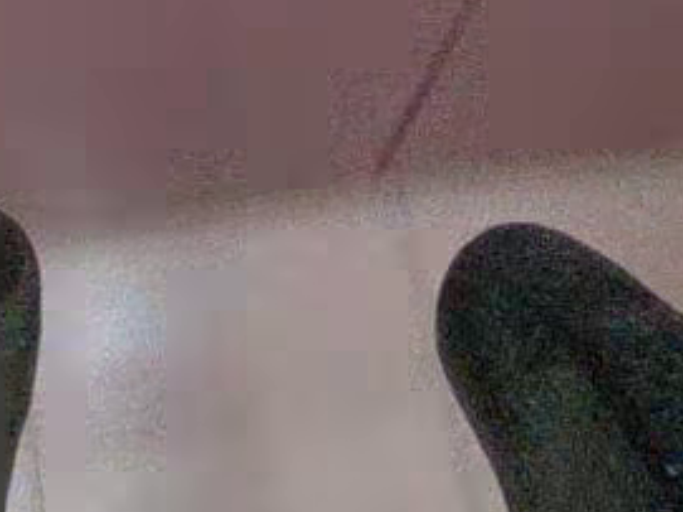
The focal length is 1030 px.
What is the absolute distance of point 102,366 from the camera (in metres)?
0.698

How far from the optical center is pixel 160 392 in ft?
2.296

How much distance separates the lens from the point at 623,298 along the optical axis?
0.087 meters

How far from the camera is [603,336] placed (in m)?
0.082

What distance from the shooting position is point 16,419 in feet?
0.304

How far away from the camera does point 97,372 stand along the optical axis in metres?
0.697

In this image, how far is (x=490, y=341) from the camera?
0.326ft

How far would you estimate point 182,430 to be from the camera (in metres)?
0.696

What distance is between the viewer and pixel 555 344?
86 millimetres

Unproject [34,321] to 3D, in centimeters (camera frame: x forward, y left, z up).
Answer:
(10.0, 3.1, -0.7)
